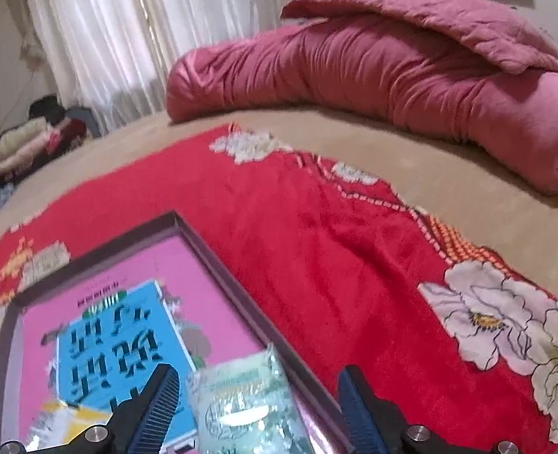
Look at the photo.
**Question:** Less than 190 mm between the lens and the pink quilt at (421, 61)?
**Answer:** nope

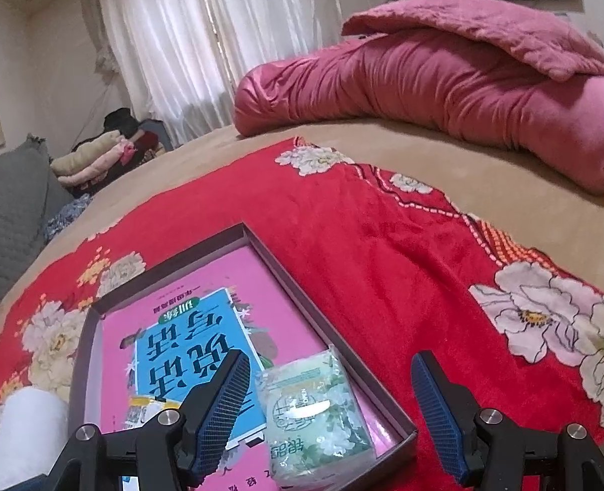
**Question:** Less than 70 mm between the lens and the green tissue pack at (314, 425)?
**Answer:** nope

